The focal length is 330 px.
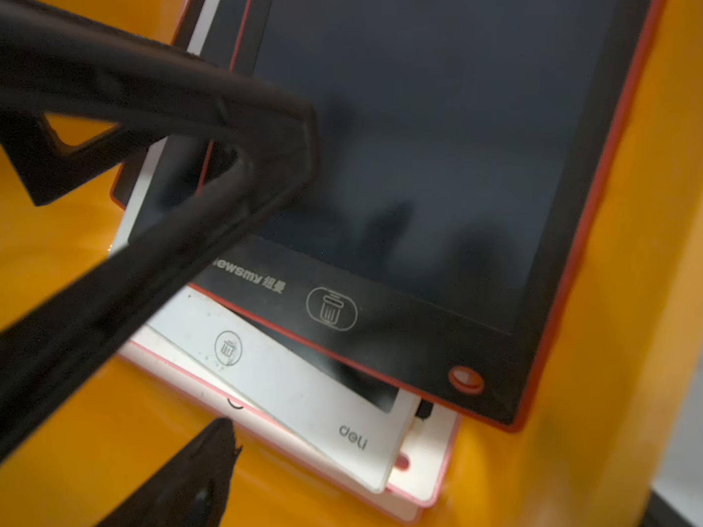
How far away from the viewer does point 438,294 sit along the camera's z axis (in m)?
0.104

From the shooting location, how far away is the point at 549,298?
0.092 meters

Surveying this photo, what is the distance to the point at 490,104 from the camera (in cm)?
9.7

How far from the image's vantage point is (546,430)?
8.2 centimetres

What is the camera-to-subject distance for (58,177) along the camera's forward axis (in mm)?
127

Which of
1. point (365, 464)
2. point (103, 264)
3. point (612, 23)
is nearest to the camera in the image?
point (103, 264)

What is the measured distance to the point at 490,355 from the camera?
0.098m

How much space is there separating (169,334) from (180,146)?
2.89 inches

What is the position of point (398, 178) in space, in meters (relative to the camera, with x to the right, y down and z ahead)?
(0.016, -0.026, 0.108)

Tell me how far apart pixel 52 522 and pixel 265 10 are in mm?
190

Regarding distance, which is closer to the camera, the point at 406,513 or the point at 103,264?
the point at 103,264

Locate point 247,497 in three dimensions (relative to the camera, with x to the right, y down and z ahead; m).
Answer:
(-0.042, 0.091, 0.147)

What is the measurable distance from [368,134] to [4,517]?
0.178 metres

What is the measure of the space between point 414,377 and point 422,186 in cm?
5.8

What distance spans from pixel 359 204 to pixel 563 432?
83 mm

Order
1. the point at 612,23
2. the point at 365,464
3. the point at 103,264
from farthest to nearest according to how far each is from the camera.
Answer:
1. the point at 365,464
2. the point at 612,23
3. the point at 103,264

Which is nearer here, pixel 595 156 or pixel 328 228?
pixel 595 156

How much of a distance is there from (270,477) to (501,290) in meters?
0.127

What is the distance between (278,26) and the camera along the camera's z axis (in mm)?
126

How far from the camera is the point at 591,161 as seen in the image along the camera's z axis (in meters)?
0.086

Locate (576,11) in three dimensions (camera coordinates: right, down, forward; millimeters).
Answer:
(65, -67, 88)

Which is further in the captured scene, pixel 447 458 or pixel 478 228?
pixel 447 458

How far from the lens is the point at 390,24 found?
0.358 feet
